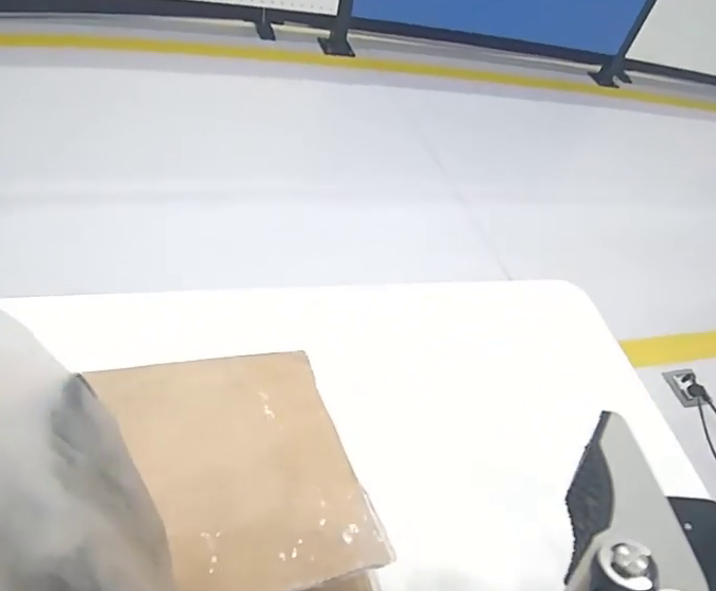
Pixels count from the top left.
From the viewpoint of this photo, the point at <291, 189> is 1.674 meters away.
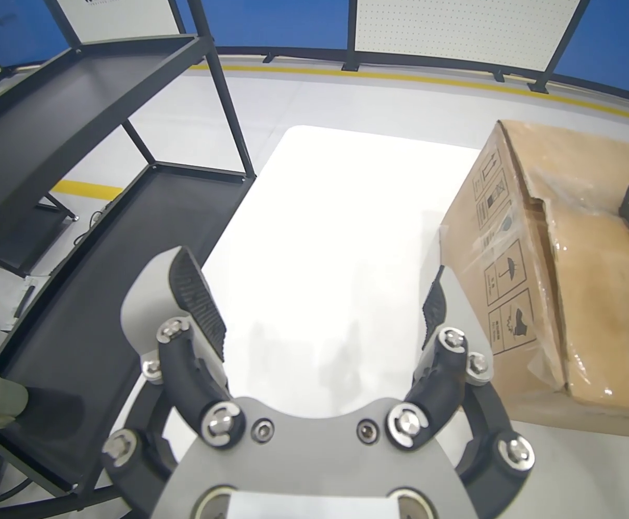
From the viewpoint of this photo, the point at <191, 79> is 2.008 meters away.
